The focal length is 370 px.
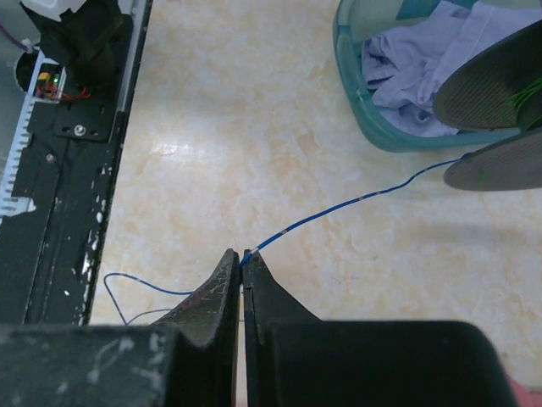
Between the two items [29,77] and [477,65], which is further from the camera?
[29,77]

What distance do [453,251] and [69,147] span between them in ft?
1.701

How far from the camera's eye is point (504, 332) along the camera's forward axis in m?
0.470

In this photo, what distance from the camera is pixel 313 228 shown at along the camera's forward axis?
0.475 meters

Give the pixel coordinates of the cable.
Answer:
[352,202]

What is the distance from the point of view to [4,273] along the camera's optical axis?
1.322ft

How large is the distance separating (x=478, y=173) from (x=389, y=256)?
7.96 inches

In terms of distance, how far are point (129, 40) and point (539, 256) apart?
642 millimetres

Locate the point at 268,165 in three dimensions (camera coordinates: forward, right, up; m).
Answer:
(0.490, -0.005, 0.050)

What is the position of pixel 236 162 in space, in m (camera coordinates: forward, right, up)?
(0.486, -0.046, 0.054)

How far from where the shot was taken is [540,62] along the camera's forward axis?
25.3 centimetres

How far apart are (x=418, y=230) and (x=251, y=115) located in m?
0.273

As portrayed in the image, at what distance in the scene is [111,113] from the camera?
1.547 feet

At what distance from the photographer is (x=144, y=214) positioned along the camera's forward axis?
451mm

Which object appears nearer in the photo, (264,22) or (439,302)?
(439,302)

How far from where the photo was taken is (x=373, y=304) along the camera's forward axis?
458 millimetres

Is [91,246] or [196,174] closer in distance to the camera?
[91,246]

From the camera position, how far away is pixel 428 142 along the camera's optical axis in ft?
1.412
